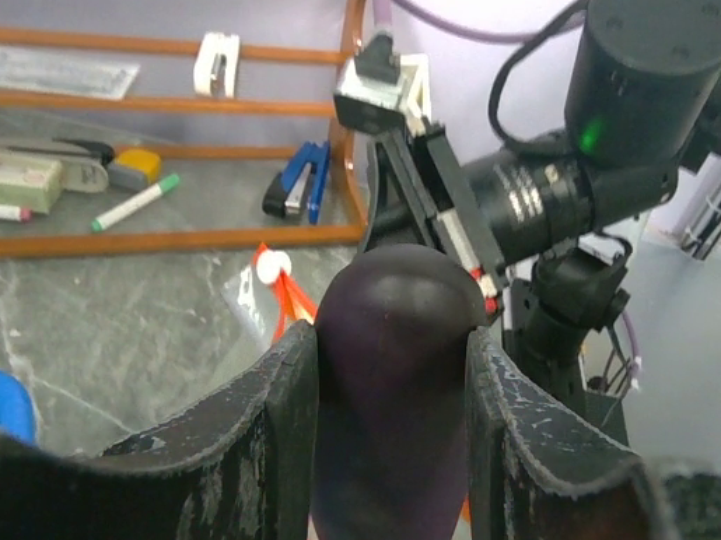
Please report the distance between the lens and the surface at (655,377). Use inches. Format: JSON
Answer:
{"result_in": 24.9}
distance from camera to the surface at (128,190), in inches? Format: JSON
Answer:
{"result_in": 27.7}
What is the direct line distance between the surface at (423,500) and the surface at (256,476), in inches? Format: JSON
Answer:
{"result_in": 3.4}
For this image, determine the depth of the surface at (346,160). Use inches. Format: JSON
Answer:
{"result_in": 29.6}
Could you work out the distance between the surface at (655,377) and the surface at (128,190), in inches? Format: JSON
Answer:
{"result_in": 24.5}
